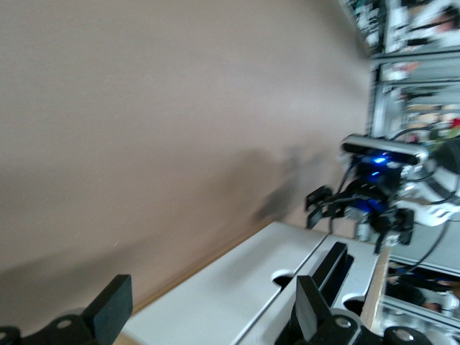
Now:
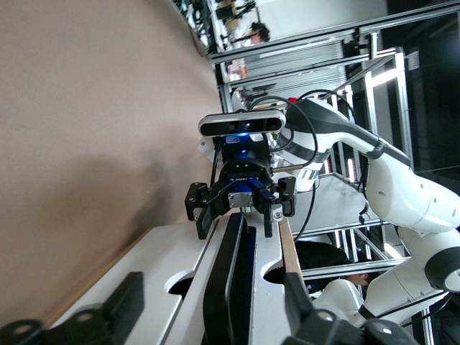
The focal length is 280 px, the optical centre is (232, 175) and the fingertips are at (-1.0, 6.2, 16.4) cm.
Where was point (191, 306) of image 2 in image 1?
[284, 300]
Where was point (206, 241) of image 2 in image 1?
[311, 251]
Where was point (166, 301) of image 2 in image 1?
[269, 288]
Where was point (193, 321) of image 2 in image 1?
[282, 312]
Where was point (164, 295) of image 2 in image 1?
[268, 283]
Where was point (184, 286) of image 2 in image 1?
[284, 282]
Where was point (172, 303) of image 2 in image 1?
[272, 291]
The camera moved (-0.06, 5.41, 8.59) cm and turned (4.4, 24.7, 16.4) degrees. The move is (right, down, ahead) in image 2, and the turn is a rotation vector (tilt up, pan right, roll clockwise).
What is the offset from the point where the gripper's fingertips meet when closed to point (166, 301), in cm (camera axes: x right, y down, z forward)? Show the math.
In image 1: (269, 288)
Lens distortion: small, but the parallax is too slight for a reliable depth
Depth: about 22.0 cm
Right of the camera = (x - centre x) * depth / focal length = (166 - 232) * 22.0 / 280 = -5.2 cm
Down from the camera = (y - centre y) * depth / focal length = (301 - 175) * 22.0 / 280 = 9.9 cm
From the fingertips = (right, down, depth) - fingertips = (-5.2, 9.9, 22.0) - (-1.0, 6.2, 16.4) = (-4.2, 3.7, 5.6) cm
Would the fingertips close on that exact spot? no
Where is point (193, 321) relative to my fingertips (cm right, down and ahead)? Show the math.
In image 1: (282, 312)
Lens distortion: small, but the parallax is too slight for a reliable depth
Depth: about 19.0 cm
Right of the camera = (x - centre x) * depth / focal length = (193 - 232) * 19.0 / 280 = -2.6 cm
Down from the camera = (y - centre y) * depth / focal length = (321 - 175) * 19.0 / 280 = 9.9 cm
From the fingertips = (right, down, depth) - fingertips = (-2.6, 9.9, 19.0) - (-1.0, 6.2, 16.4) = (-1.6, 3.7, 2.6) cm
Would the fingertips close on that exact spot? no
